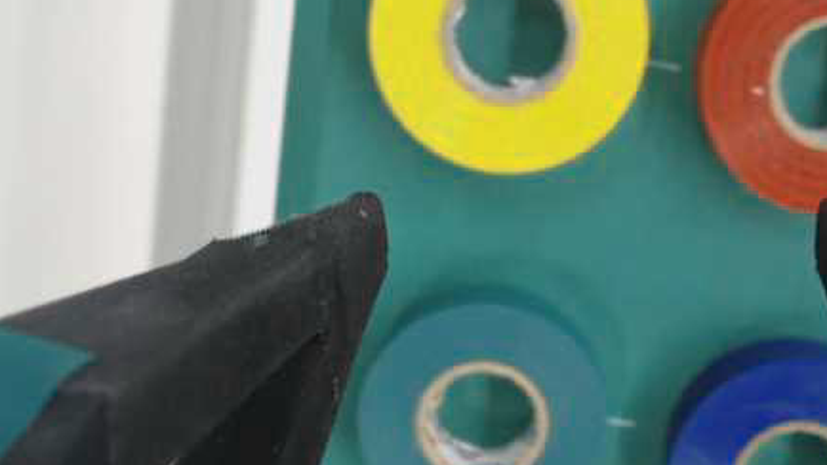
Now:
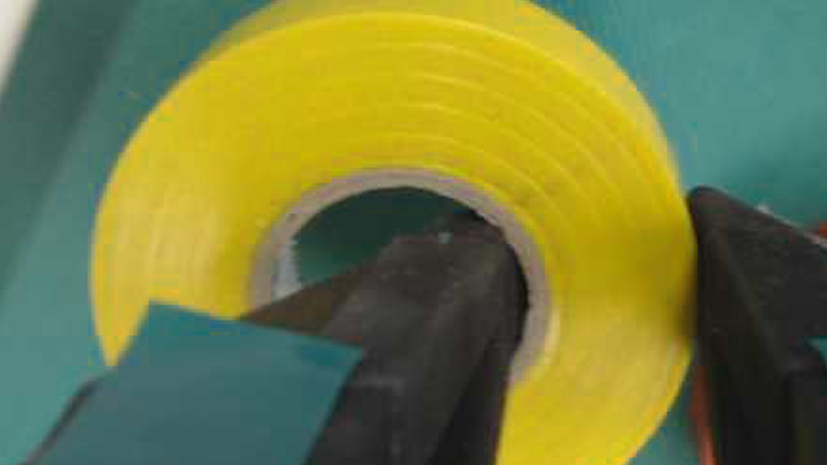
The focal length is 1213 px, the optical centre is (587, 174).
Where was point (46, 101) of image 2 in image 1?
[310, 53]
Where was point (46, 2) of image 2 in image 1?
[297, 0]
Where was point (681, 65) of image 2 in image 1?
out of view
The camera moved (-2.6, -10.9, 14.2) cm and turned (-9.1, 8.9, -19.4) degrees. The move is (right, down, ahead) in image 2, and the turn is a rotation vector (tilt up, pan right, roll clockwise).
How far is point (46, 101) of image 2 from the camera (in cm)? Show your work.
In image 1: (310, 53)
Lens distortion: small
With the camera's turn undone = (310, 53) rotated by (9.1, -8.9, 19.4) degrees = (188, -281)
Parallax in y = -281 - 101 = -382 px
Pixels from centre = -281 - 174 = -455 px
Depth = (focal length * move down - pixels from centre * move ahead) / parallax = (1213 * (-10.9) - (-455) * 14.2) / (-382) = (-13221.7 - (-6461)) / (-382) = -6760.7 / (-382) = 17.7 cm
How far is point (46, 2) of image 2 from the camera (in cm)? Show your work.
In image 1: (297, 0)
Lens distortion: small
With the camera's turn undone = (297, 0) rotated by (9.1, -8.9, 19.4) degrees = (191, -343)
Parallax in y = -343 - 2 = -345 px
Pixels from centre = -343 - 174 = -517 px
Depth = (focal length * move down - pixels from centre * move ahead) / parallax = (1213 * (-10.9) - (-517) * 14.2) / (-345) = (-13221.7 - (-7341.4)) / (-345) = -5880.3 / (-345) = 17.0 cm
